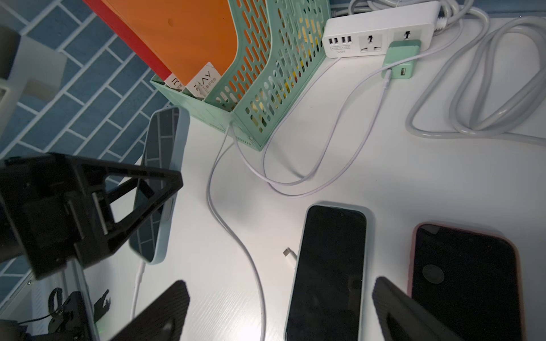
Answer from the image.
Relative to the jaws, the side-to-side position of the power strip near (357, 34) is 12.7 centimeters to the right.
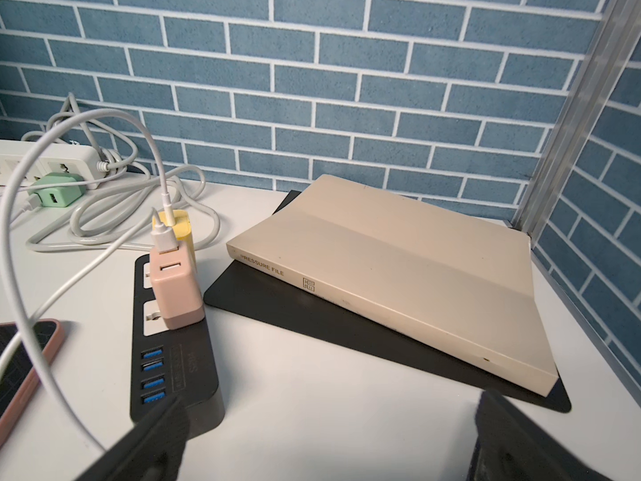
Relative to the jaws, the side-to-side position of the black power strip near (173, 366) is 9.9 centimeters to the left.
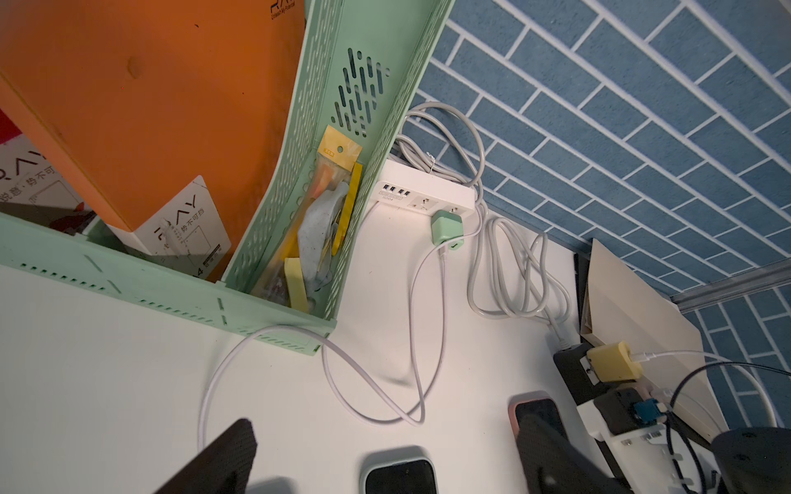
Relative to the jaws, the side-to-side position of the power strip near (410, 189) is 3.2 centimeters to the right.
